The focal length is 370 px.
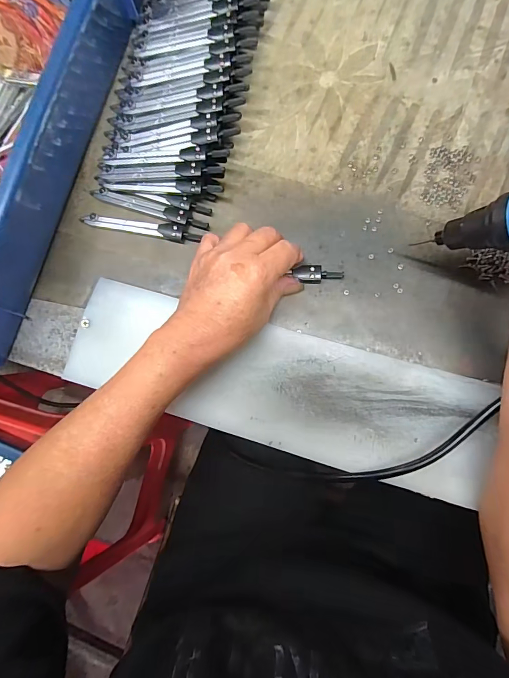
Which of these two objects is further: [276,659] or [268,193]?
[268,193]

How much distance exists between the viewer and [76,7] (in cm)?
27.9

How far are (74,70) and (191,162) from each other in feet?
0.481

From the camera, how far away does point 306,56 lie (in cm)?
33.9

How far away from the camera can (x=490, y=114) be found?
12.43 inches

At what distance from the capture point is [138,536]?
2.423ft

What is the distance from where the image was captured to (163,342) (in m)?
0.259

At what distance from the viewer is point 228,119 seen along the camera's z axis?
0.311 meters

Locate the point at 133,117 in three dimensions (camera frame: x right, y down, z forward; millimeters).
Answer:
(-106, -196, 330)

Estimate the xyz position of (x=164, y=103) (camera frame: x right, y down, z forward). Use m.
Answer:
(-0.079, -0.205, 0.326)

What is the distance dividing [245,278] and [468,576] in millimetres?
292

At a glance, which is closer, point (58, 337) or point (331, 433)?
point (331, 433)

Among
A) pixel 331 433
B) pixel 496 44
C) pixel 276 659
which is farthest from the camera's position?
pixel 496 44

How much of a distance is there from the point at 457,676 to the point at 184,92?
1.438ft

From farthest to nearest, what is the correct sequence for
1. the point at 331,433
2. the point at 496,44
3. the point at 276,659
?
the point at 496,44
the point at 331,433
the point at 276,659

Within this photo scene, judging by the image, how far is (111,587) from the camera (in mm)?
888

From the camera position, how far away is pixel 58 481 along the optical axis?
237 mm

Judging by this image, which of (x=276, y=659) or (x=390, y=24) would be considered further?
(x=390, y=24)

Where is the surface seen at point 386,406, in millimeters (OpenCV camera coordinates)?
(103, 53, 292)

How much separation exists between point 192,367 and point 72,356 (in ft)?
0.423

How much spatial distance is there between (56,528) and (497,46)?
504 millimetres

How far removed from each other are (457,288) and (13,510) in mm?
351

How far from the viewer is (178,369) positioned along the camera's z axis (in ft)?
0.832
